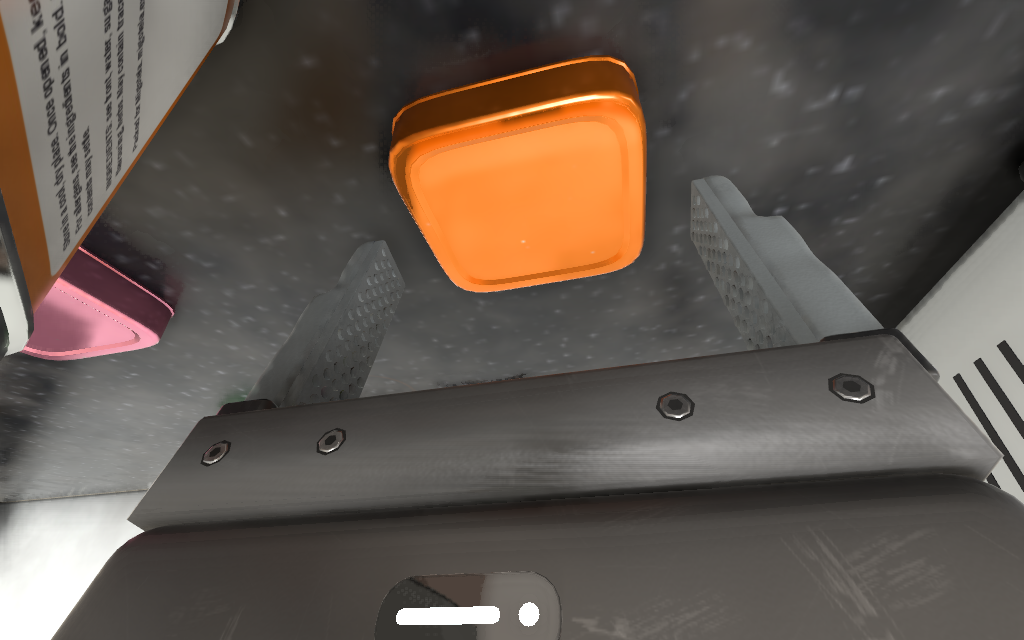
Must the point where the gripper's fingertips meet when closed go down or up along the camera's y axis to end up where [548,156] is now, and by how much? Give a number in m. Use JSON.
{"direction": "up", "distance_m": 0.020}

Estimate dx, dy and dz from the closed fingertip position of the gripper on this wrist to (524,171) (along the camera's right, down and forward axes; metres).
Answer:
(-0.004, -0.017, -0.016)

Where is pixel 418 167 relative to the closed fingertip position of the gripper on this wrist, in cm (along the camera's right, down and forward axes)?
(-3.5, -1.7, -1.8)

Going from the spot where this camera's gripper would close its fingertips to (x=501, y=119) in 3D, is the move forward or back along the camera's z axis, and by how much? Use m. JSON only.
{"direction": "back", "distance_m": 0.031}

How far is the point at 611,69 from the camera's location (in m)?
0.120

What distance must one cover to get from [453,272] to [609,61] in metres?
0.088

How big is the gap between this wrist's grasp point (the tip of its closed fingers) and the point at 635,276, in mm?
75

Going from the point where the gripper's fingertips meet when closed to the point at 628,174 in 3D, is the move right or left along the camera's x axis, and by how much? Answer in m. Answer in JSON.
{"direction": "right", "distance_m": 0.028}

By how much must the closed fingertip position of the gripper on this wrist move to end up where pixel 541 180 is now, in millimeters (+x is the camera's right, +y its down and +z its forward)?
(2, -15, -13)

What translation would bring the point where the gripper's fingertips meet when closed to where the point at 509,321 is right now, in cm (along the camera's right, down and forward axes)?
(-0.9, 2.9, 8.6)

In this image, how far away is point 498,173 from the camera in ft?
0.441

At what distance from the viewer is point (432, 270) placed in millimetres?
199

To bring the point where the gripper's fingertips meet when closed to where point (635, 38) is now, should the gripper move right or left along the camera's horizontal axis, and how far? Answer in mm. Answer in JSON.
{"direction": "right", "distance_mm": 26}

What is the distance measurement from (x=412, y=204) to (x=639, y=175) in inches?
2.81

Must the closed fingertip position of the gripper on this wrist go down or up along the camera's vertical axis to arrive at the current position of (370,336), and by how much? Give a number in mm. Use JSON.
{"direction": "down", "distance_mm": 33}

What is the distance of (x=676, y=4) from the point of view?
11.3 cm

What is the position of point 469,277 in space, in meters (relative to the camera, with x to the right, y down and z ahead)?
(-0.017, -0.017, 0.176)

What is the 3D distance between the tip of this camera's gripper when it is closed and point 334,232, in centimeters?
8.3

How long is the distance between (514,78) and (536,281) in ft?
0.246

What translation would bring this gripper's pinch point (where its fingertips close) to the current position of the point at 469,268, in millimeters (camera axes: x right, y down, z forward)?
(-24, 8, 22)
